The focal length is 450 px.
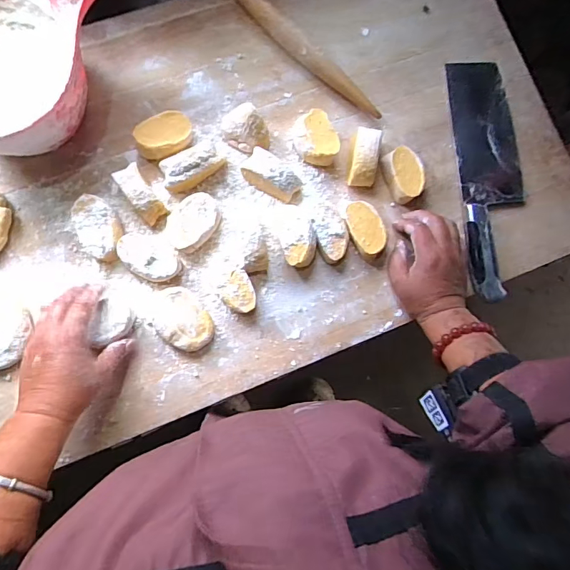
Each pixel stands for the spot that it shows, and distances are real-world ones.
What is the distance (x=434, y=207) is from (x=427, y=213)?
49mm

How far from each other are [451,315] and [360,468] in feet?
0.78

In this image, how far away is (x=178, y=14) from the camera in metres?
0.50

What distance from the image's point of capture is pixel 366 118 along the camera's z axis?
502 millimetres

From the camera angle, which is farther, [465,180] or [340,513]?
[465,180]

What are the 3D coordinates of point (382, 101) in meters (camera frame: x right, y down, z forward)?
(0.112, -0.212, 0.515)

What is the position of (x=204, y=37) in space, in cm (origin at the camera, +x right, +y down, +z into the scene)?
(-9.1, -27.9, 49.9)

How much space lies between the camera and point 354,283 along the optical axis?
0.49 meters

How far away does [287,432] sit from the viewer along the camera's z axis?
322 mm

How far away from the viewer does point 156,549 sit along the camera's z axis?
0.22m

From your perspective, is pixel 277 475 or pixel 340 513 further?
pixel 277 475

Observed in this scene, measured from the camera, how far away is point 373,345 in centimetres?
126.7

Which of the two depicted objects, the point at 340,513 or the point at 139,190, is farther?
the point at 139,190

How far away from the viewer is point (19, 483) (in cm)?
33.2

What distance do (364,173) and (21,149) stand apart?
335mm

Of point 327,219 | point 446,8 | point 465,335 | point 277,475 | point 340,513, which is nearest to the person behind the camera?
point 340,513

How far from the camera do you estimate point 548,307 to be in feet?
4.17

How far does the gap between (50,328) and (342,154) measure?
0.35 metres

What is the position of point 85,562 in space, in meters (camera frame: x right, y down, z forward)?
(-0.097, 0.134, 0.216)

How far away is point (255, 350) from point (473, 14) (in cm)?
46.4

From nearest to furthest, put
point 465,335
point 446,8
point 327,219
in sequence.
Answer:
point 465,335, point 327,219, point 446,8

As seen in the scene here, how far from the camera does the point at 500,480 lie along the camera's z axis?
0.20 meters

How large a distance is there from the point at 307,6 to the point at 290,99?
0.12 metres
